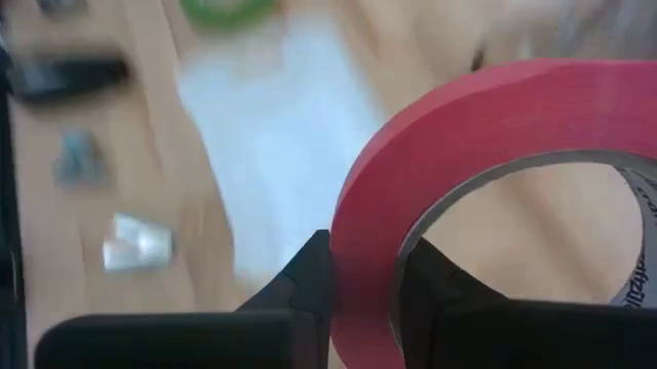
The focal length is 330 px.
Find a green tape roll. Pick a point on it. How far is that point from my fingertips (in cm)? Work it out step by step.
Where the fingertips would meet: at (357, 243), depth ≈ 10.9 cm
Green tape roll: at (208, 15), depth ≈ 39.3 cm
Forward = object depth - fingertip depth = 39.3 - 10.9 = 28.4 cm
Right of the fingertips ≈ -14.9 cm
Down from the fingertips ≈ -22.2 cm
Straight-line distance = sqrt(forward^2 + right^2 + down^2) = sqrt(28.4^2 + (-14.9)^2 + (-22.2)^2) = 39.0 cm
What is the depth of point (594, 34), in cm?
34.3
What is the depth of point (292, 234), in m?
0.305
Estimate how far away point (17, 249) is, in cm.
32.0
